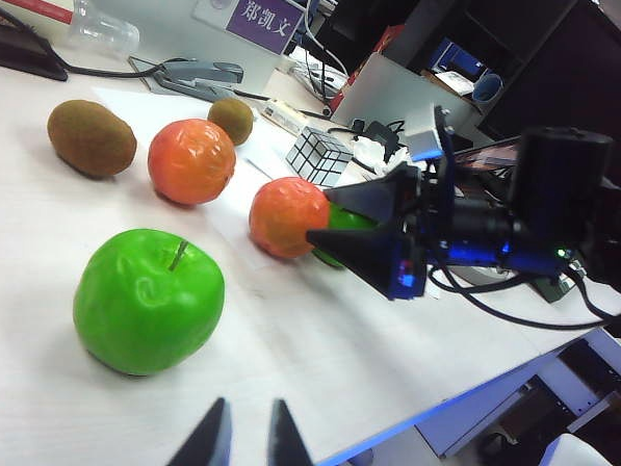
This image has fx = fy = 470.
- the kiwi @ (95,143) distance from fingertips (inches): 13.1
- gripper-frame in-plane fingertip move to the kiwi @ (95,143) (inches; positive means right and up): [-6.0, -2.0]
